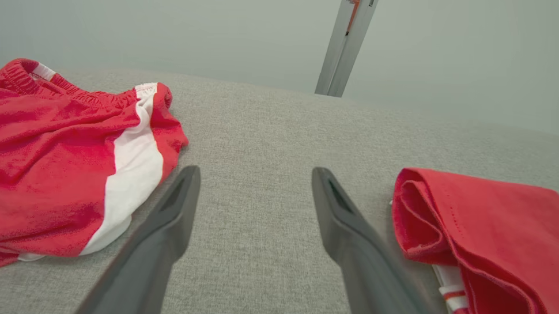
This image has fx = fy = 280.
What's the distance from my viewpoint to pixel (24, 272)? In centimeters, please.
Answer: 14.5 cm or so.
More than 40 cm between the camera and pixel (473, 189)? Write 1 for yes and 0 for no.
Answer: 0
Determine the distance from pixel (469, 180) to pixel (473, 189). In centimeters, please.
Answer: Best guess: 1.1 cm.
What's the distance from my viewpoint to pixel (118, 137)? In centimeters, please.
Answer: Estimated at 22.4 cm.
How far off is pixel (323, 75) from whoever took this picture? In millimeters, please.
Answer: Approximately 727 mm.
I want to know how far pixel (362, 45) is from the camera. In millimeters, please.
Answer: The camera is 690 mm from pixel (362, 45).
